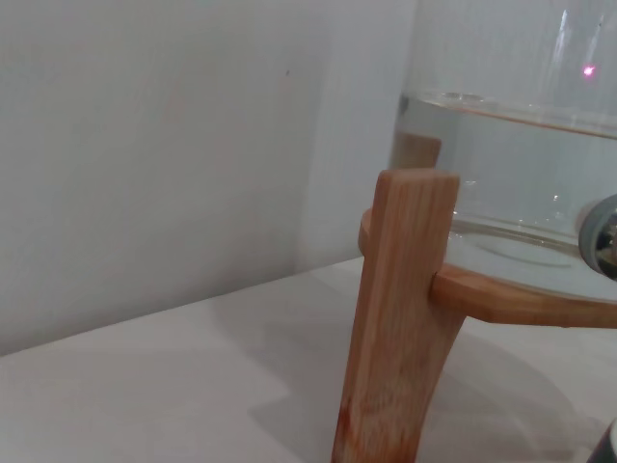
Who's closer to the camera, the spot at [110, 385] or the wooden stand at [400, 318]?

The wooden stand at [400, 318].

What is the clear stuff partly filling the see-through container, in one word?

Liquid

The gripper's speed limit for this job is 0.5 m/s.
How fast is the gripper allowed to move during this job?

The gripper may move at up to 0.5 m/s.

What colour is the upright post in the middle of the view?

Reddish brown

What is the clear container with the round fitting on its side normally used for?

Holding and dispensing drinks

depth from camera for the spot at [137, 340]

Approximately 35.0 cm.

